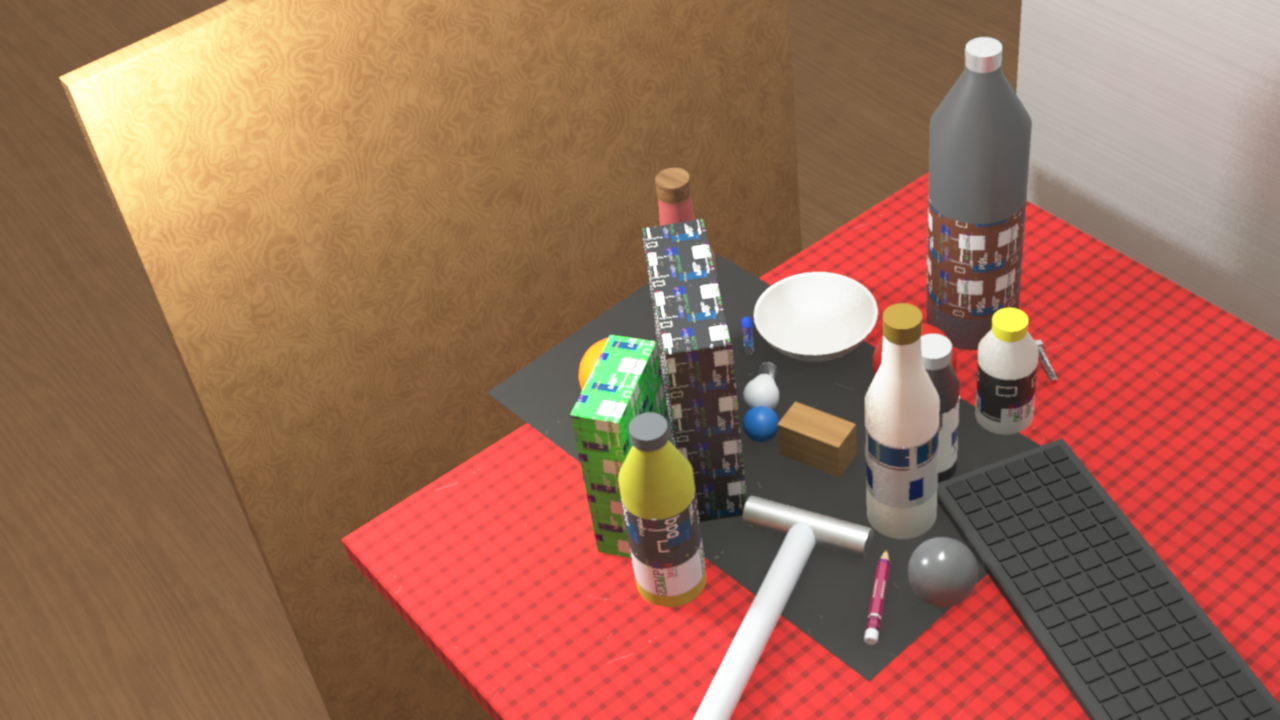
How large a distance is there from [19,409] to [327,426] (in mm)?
1387

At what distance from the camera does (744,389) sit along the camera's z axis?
4.913 ft

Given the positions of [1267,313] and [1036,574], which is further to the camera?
[1267,313]

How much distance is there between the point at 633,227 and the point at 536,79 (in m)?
0.272

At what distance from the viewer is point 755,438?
1.462 metres

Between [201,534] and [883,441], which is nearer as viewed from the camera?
[883,441]

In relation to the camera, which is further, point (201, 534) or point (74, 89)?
point (201, 534)

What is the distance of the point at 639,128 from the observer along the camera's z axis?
1820 millimetres

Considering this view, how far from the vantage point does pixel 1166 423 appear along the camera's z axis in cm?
144.1

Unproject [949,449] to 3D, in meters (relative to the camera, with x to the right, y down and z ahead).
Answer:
(0.269, 0.078, 1.393)

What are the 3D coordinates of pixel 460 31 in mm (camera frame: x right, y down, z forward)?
(-178, -326, 1592)

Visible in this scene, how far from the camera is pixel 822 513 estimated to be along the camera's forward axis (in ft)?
4.617

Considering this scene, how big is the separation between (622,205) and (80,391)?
4.795ft

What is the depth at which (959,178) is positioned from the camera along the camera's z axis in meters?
1.403

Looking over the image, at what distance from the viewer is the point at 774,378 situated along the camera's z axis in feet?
4.959

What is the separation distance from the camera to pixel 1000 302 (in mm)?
1498

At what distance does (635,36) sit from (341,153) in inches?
14.44
